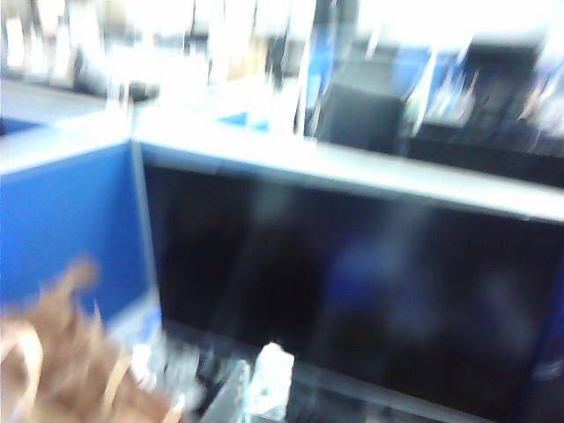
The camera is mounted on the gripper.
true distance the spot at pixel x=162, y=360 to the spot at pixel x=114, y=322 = 182 millimeters
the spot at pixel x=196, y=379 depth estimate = 811 millimeters
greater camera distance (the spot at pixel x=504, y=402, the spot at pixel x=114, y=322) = the spot at pixel x=114, y=322
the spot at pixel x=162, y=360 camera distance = 892 millimeters
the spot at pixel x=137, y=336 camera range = 964 millimeters
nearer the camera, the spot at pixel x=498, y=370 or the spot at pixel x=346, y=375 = the spot at pixel x=498, y=370
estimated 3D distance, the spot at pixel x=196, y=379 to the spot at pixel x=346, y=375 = 322 millimeters
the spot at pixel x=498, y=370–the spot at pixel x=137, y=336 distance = 769 millimeters
